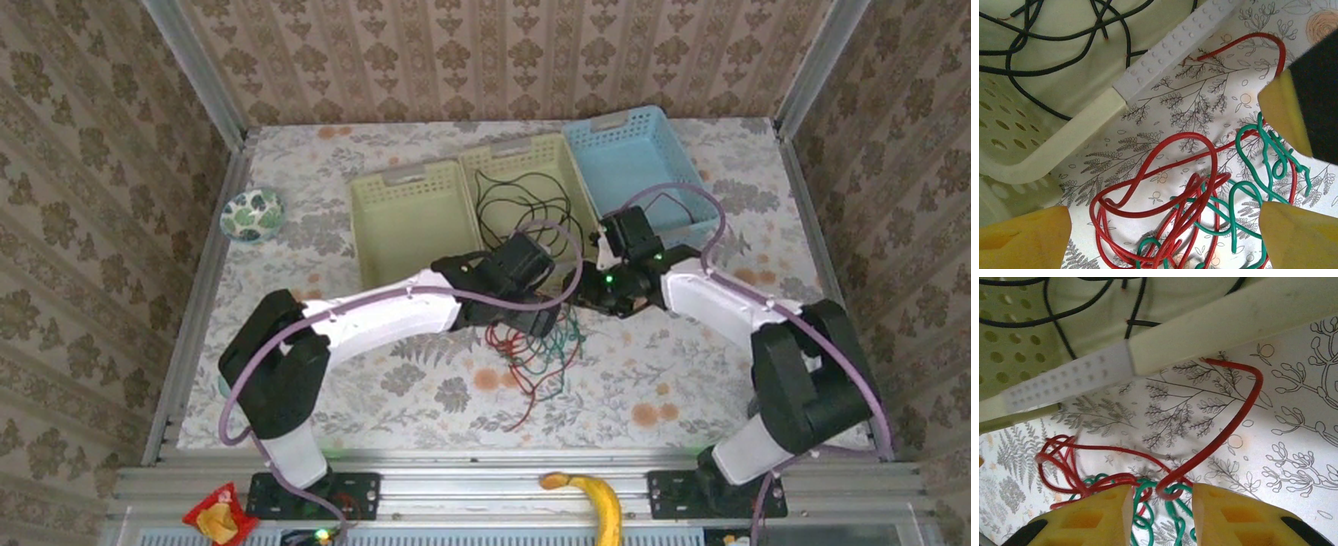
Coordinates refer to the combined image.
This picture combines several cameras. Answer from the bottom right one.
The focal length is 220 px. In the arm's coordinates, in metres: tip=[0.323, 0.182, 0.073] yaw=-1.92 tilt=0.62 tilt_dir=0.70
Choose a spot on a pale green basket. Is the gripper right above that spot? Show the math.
Pale green basket: at (1231, 324)
Where the gripper would land: (1209, 453)
Gap right in the image ≈ 0.033 m
Gap up in the image ≈ 0.060 m
Image right, in the arm's axes = (cos(yaw), sin(yaw)) = (cos(-1.92), sin(-1.92)) = (-0.342, -0.940)
Image up, in the arm's axes = (-sin(yaw), cos(yaw)) = (0.940, -0.342)
Move = gap right × image right + gap up × image up = 0.033 × (-0.342, -0.940) + 0.060 × (0.940, -0.342) = (0.045, -0.052) m
Goal = tip + move = (0.323, 0.182) + (0.045, -0.052) = (0.368, 0.130) m
Distance to move = √(0.045² + (-0.052)²) = 0.069 m
Lined up (within 0.02 m)? 0.069 ≥ 0.02, so no
